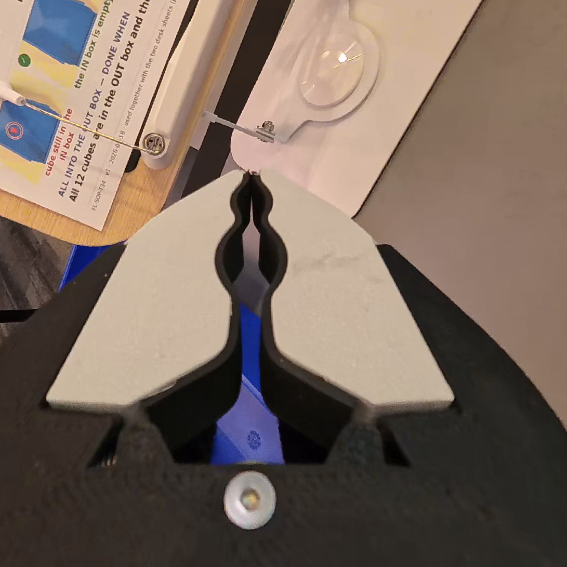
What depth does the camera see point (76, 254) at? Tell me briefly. Maybe 407 mm.
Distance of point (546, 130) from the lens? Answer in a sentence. Point (546, 130) sits about 251 mm away.
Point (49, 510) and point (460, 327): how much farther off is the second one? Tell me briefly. Something like 29 mm.
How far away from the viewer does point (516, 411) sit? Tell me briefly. Depth: 70 mm.
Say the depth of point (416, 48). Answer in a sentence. That's 290 mm.
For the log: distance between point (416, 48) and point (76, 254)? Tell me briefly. Close to 359 mm.
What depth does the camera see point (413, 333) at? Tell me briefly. Maybe 79 mm.
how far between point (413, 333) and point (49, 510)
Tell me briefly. roughly 59 mm
